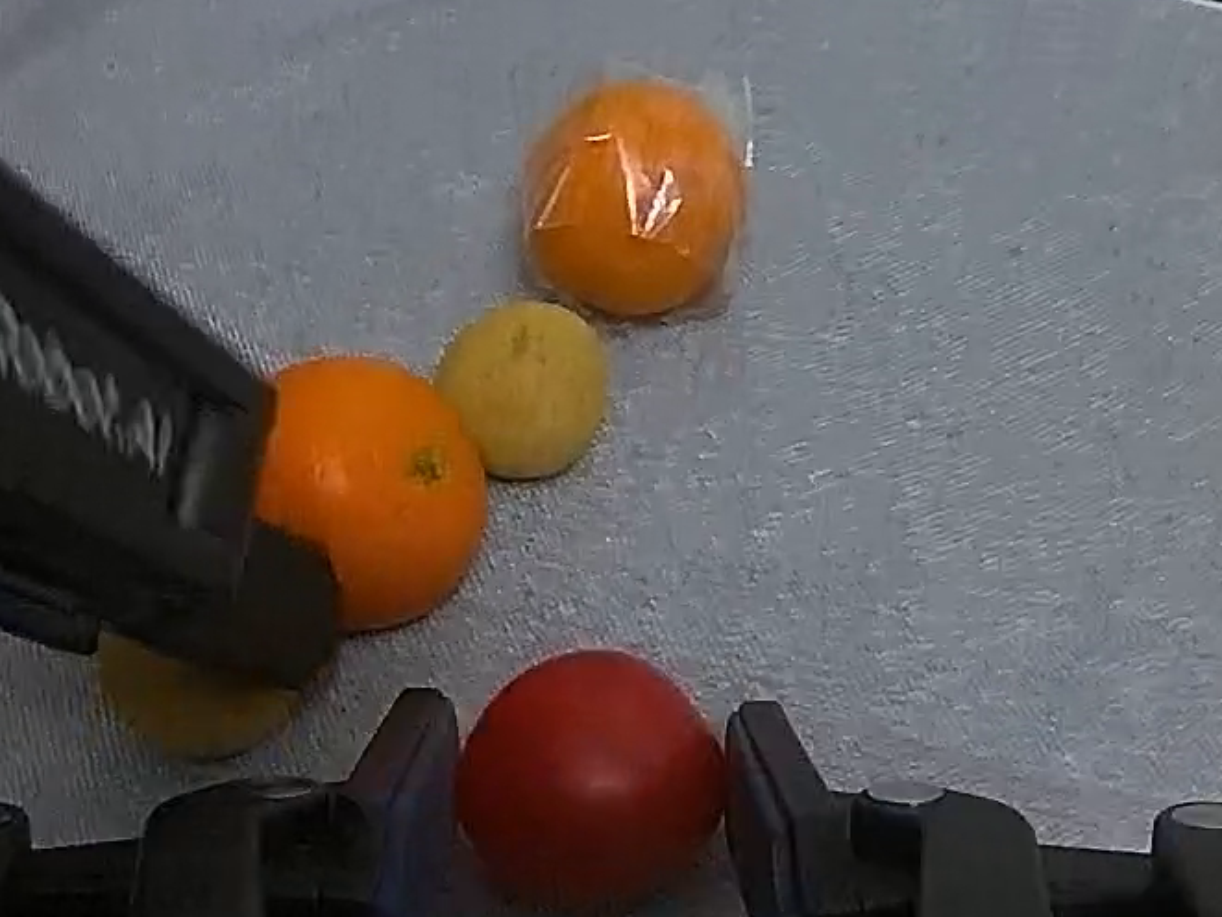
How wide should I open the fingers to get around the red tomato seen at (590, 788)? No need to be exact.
Somewhere near 0.03 metres.

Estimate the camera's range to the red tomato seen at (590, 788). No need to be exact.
It's about 0.13 metres away.

